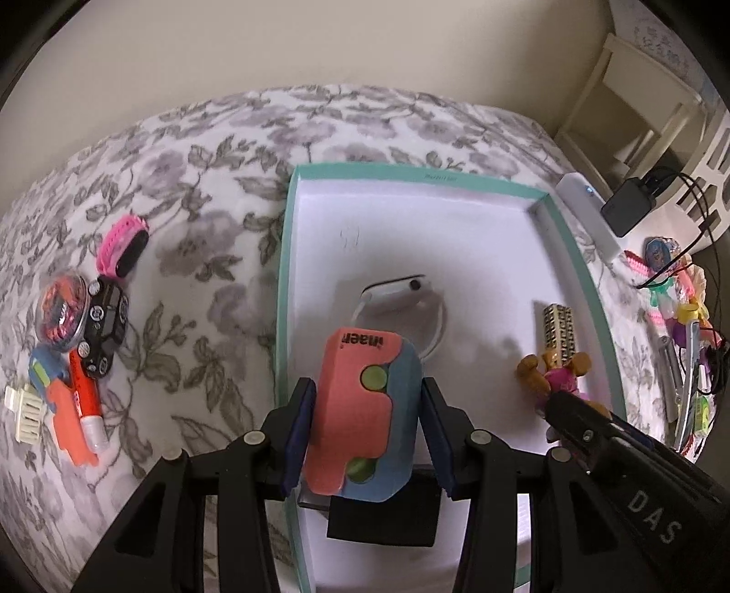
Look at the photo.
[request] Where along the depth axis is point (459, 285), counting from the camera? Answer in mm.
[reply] around 186 mm
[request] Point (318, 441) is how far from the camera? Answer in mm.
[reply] around 99 mm
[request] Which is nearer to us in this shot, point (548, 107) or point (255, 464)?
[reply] point (255, 464)
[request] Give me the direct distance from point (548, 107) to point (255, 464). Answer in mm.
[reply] around 643 mm
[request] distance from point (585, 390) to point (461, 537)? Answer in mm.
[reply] around 144 mm
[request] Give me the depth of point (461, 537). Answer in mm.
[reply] around 121 mm
